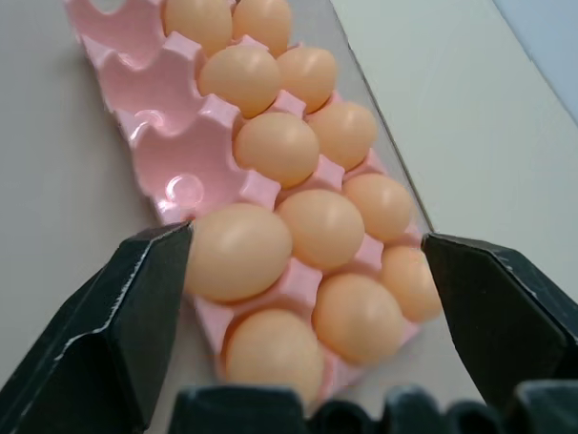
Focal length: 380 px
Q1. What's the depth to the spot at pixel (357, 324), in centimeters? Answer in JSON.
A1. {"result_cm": 15.8}

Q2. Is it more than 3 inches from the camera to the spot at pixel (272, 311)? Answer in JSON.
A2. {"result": true}

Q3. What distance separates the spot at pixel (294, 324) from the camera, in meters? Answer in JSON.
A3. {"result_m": 0.144}

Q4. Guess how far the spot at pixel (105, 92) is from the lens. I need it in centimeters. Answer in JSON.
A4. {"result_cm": 17.1}

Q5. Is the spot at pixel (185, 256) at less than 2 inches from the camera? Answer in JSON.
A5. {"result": false}

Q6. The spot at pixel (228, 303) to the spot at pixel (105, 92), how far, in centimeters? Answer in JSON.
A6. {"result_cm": 11.2}

